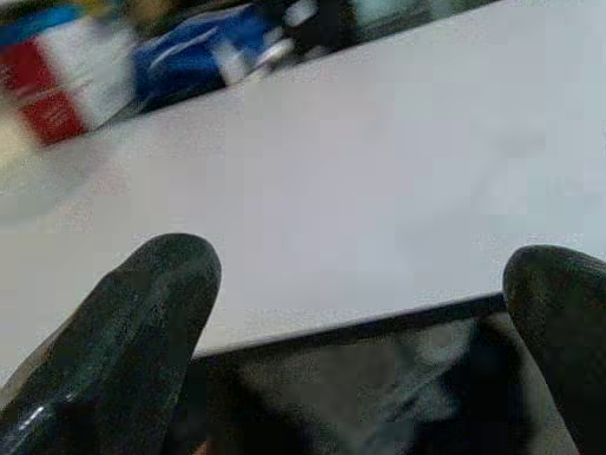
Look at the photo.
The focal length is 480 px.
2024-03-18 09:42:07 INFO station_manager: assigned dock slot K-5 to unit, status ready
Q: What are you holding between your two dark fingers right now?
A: Nothing; the fingers are apart with an empty gap between them.
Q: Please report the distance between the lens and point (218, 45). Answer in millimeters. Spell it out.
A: nine hundred twenty-three millimetres
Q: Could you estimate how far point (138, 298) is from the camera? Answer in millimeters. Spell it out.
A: seventy-two millimetres
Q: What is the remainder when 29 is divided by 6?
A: 5
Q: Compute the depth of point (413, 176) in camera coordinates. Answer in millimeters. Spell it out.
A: three hundred seventy-seven millimetres
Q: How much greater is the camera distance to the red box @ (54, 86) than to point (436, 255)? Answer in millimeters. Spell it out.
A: six hundred seventy-two millimetres
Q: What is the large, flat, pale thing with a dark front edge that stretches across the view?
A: It looks like a white tabletop.
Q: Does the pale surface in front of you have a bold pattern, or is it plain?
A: It is plain white, with no bold pattern on it.
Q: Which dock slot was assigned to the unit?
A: K-5
